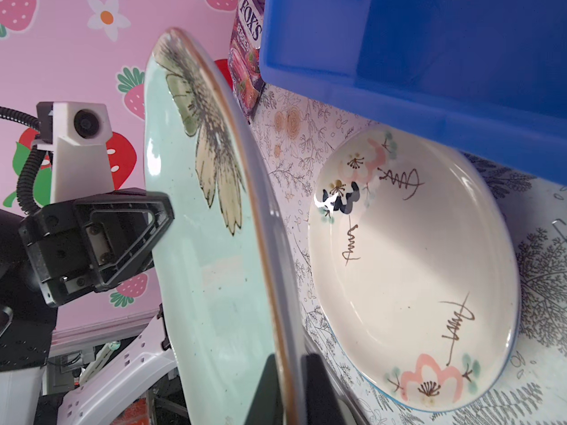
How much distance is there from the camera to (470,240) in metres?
0.182

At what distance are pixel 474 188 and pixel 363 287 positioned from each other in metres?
0.140

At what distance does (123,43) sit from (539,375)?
2.202ft

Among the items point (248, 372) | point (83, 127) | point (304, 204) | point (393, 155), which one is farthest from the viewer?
point (304, 204)

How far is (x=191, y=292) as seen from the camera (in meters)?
0.204

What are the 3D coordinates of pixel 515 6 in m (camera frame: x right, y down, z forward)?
(0.132, -0.110, 0.162)

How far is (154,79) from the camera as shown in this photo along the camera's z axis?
0.155 m

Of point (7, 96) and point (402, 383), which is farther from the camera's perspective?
point (7, 96)

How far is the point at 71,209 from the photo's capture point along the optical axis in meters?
0.234

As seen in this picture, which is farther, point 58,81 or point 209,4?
point 209,4

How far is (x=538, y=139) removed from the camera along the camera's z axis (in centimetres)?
8.5

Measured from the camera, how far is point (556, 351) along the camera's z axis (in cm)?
16.6

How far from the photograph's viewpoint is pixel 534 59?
0.516ft

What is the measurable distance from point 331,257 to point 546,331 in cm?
17.7

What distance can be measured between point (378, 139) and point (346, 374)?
0.802 ft

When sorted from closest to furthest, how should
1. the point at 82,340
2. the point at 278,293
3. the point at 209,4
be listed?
the point at 278,293, the point at 209,4, the point at 82,340

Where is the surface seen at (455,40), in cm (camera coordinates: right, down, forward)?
(11.6, -10.8, 19.4)

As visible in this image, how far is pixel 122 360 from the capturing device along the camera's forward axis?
0.430 meters

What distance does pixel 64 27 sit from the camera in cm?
49.3

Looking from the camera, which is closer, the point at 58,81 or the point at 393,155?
the point at 393,155

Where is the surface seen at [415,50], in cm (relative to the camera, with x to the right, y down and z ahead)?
(10.1, -11.6, 22.2)

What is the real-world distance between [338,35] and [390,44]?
0.150 ft

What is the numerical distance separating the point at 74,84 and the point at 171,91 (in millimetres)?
509
